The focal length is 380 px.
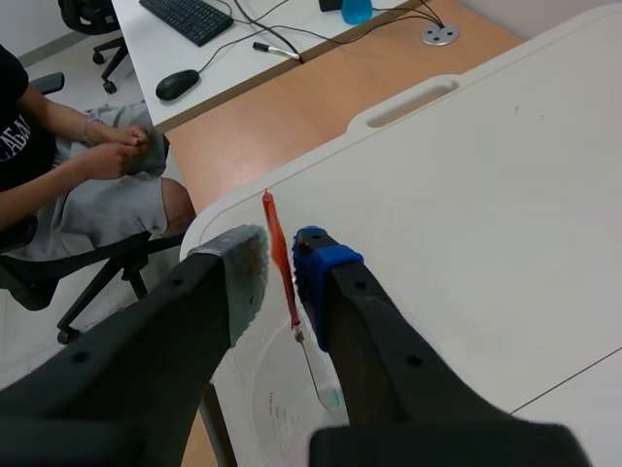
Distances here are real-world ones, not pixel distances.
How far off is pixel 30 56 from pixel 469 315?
3.368m

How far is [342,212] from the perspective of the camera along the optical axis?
1.099 ft

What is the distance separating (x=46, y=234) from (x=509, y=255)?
3.365ft

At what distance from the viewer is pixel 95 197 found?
3.047 ft

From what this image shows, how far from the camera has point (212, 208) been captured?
36.4 cm

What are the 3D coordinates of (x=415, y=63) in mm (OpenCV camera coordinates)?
(194, -330, 745)

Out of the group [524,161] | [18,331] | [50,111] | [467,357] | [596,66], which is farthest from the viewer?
[18,331]

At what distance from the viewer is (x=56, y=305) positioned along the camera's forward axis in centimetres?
153.3

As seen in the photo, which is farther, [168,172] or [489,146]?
[168,172]

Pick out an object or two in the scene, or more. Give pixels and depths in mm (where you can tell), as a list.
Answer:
- plate (317, 376): 244 mm
- person (86, 165): 881 mm
- beaker (261, 405)
- handle (278, 245)

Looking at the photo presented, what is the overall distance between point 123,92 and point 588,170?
95.82 inches

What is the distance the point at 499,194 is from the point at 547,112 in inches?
4.08

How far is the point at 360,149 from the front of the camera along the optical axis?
36.7 centimetres

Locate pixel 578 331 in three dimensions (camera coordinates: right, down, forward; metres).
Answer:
(0.173, 0.066, 0.248)

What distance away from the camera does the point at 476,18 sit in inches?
30.60

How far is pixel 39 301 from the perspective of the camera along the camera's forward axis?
3.422 feet

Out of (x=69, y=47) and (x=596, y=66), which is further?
(x=69, y=47)

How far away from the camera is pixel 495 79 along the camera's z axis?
37.8cm
